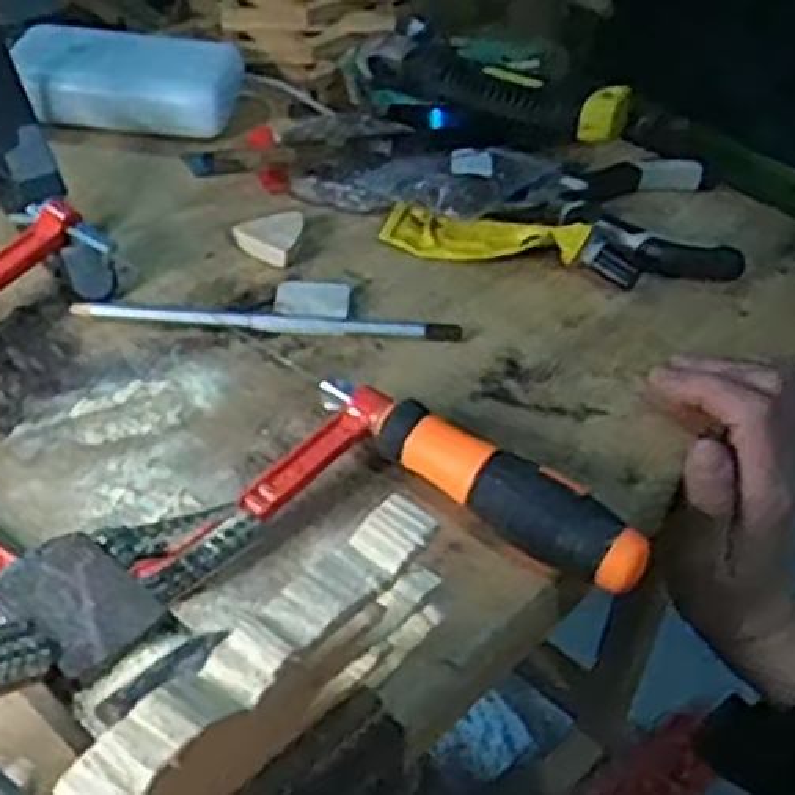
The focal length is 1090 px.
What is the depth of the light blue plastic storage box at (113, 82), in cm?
59.5
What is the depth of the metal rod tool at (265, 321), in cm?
48.4
